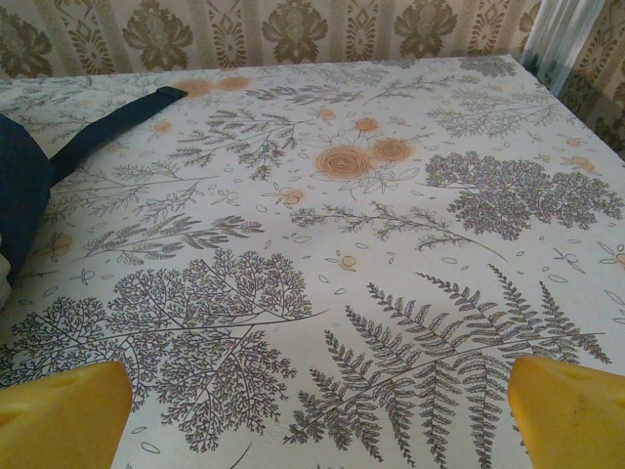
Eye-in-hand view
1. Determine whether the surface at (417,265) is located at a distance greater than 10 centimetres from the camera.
yes
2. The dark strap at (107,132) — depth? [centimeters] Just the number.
30.3
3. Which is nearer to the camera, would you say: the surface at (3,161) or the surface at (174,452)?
surface at (174,452)
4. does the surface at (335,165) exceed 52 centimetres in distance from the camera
no
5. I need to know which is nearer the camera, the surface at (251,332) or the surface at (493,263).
surface at (251,332)
